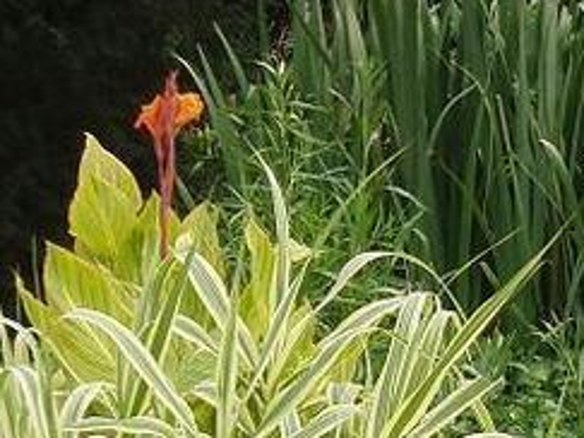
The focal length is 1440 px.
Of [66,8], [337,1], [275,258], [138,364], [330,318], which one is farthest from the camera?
[66,8]

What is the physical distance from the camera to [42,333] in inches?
82.9

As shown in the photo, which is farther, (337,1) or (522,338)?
(337,1)

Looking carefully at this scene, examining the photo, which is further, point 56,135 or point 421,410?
point 56,135

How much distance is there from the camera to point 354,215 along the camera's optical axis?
2751 millimetres

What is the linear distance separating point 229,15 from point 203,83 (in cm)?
424

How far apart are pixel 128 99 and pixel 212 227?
5.52m

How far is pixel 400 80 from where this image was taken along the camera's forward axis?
2.95 m

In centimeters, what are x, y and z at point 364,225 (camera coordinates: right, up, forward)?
(14, -1, 272)

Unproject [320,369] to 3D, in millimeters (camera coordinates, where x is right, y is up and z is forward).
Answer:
(36, -189, 1827)

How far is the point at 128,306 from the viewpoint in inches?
88.3

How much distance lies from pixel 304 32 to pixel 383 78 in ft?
0.95

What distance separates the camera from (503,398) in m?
2.53

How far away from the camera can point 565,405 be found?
251cm

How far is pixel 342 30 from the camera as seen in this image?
327cm

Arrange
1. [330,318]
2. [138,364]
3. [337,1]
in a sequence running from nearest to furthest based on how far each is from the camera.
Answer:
[138,364] < [330,318] < [337,1]

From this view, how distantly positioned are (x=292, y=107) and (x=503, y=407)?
40.0 inches

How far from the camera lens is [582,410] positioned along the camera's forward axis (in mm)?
2426

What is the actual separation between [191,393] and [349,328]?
22 centimetres

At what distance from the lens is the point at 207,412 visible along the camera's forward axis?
194cm

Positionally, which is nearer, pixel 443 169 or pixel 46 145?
pixel 443 169

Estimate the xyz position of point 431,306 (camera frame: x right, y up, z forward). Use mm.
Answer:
(201, -127, 2088)

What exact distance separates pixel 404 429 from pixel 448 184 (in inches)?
51.4
